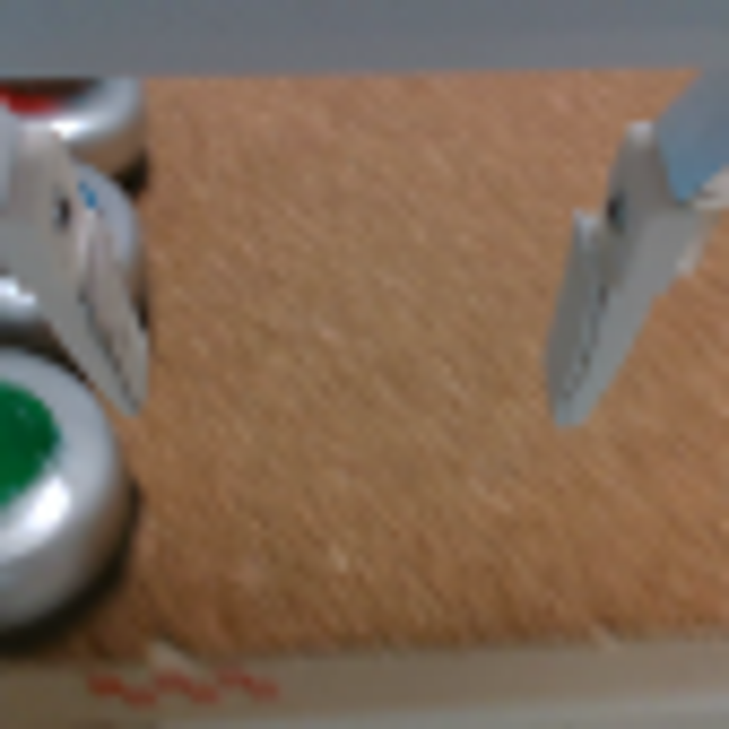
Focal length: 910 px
How far is the spot at <681, 472> from the green button located at <30, 446>? Answer in centimetres.
Answer: about 18.0 cm
Compute the depth of the green button located at <30, 446> in camera coordinates. Answer in centimetres.
Answer: about 21.3 cm
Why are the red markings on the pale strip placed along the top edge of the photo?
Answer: The red markings are actually near the bottom edge of the photo, towards the left.
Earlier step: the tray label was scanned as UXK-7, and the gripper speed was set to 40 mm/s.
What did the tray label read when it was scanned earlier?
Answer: UXK-7
Find which of the spot at <212, 256> and the spot at <707, 663> lies farther from the camera.
Answer: the spot at <212, 256>
i need the depth for the spot at <134, 299>
Answer in centimetres.
Answer: about 26.6 cm
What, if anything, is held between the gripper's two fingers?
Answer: Nothing is held between the gripper's fingers, which are open.
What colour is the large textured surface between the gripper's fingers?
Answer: Brown
